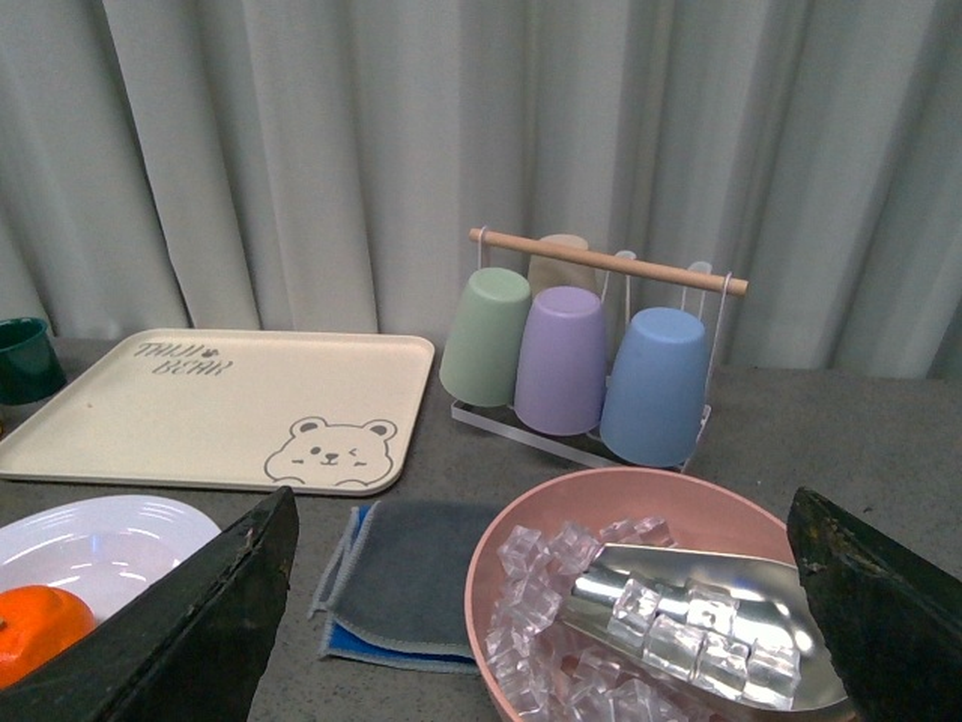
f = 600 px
Operator: On which side, left or right, of the fingers is the orange at pixel (41, 617)?
Robot: Left
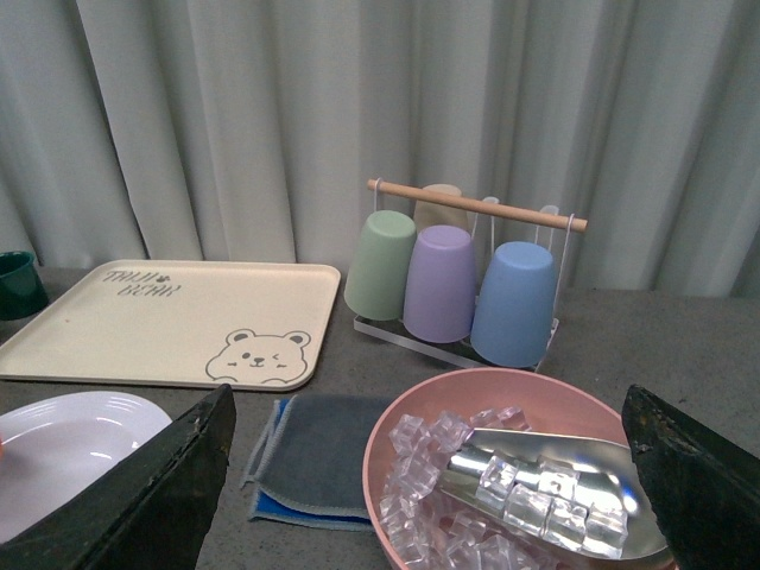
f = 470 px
Operator: On which side, left or right, of the fingers is the metal scoop at pixel (608, 480)?
Robot: Right
